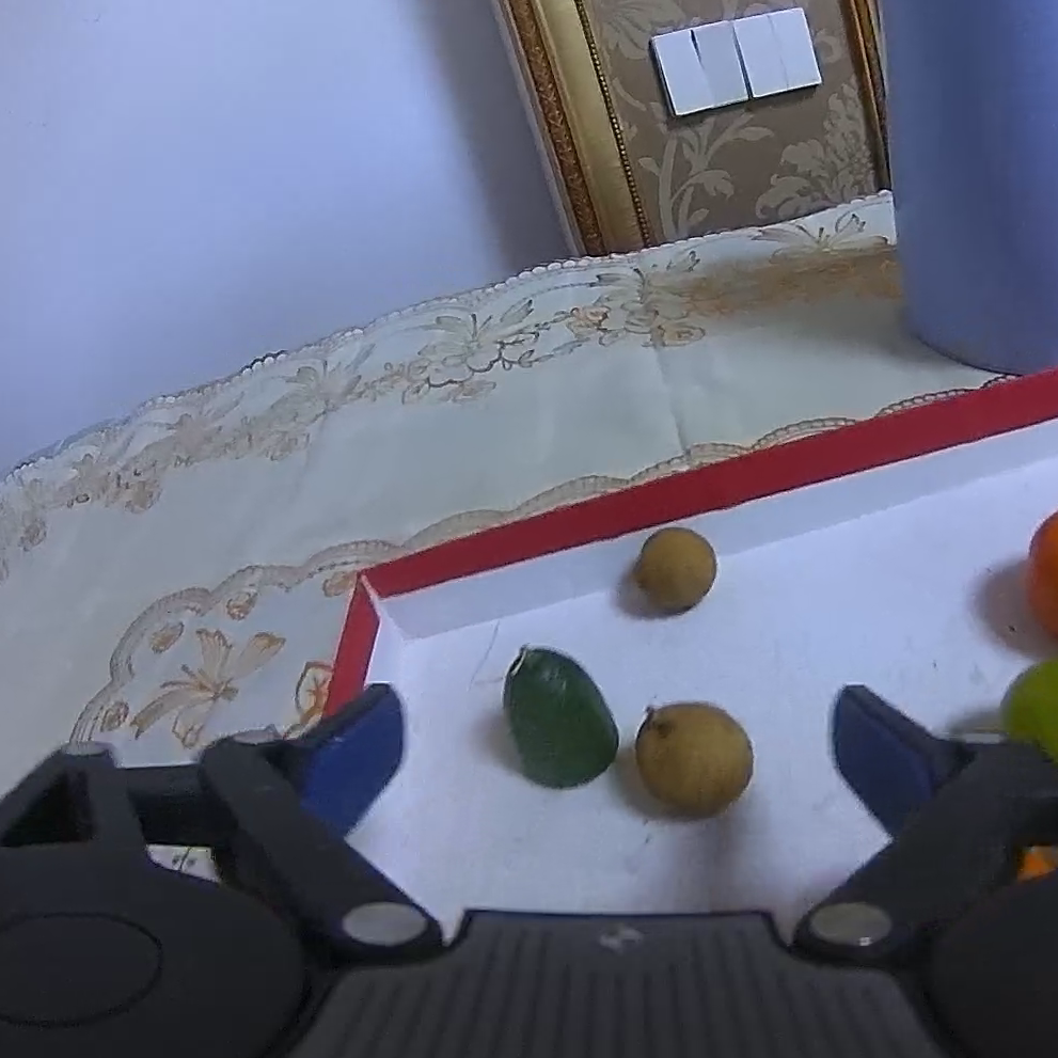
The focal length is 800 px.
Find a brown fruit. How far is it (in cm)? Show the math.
Position in the image: (692, 749)
Edges: (636, 759), (752, 759)
Size in pixels = 752 − 636 = 116 px
Physical size ≈ 2.9 cm
Depth = focal length × physical size / size in pixels = 800 × 2.9 / 116 = 20.0 cm
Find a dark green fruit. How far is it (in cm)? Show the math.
Position in the image: (562, 725)
Edges: (509, 730), (604, 699)
Size in pixels = √((604 − 509)² + (730 − 699)²) = 100 px
Physical size ≈ 2.7 cm
Depth = focal length × physical size / size in pixels = 800 × 2.7 / 100 = 21.6 cm
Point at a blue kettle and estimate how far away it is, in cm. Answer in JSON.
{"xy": [1047, 209], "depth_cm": 27.2}
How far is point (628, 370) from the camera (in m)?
0.411
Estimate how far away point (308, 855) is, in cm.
7.0
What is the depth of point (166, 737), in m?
0.272
